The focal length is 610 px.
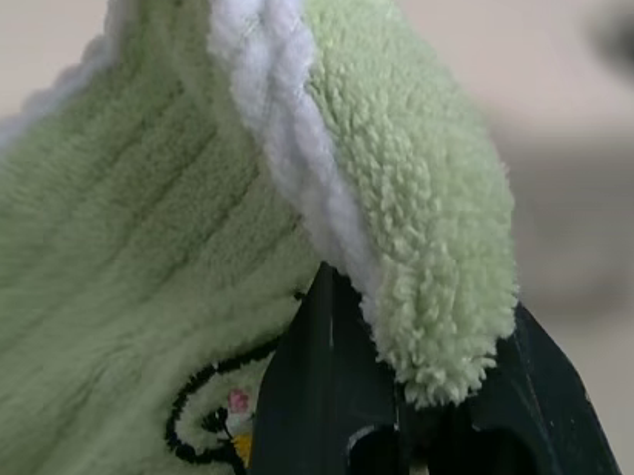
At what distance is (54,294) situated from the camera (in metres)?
0.133

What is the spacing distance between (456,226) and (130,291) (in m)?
0.081

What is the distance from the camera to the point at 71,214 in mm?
133

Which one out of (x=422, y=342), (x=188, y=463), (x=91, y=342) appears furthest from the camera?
(x=91, y=342)

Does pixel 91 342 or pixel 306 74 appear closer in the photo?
pixel 306 74

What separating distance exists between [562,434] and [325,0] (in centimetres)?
6.1

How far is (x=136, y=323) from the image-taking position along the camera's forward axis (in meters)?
0.119

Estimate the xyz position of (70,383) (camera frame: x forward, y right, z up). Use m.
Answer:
(0.117, -0.046, -0.027)

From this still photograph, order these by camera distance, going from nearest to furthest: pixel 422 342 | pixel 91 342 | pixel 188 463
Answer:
pixel 422 342 → pixel 188 463 → pixel 91 342

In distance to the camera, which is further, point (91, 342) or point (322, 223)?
point (91, 342)

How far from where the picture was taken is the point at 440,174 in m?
0.066

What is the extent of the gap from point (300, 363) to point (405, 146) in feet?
0.085

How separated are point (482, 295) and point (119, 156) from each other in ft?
0.296

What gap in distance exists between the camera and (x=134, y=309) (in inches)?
4.81

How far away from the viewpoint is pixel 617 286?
241 millimetres

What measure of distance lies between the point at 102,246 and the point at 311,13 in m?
0.075

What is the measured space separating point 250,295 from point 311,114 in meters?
0.042

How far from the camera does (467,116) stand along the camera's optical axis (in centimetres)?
7.5

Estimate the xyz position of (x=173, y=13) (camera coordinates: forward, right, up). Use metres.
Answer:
(0.109, -0.026, 0.041)

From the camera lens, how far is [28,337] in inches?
5.14

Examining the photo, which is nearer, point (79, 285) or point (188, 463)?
point (188, 463)

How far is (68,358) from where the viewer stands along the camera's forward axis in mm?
122

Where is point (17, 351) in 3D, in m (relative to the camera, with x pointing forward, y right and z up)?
(0.129, -0.062, -0.023)
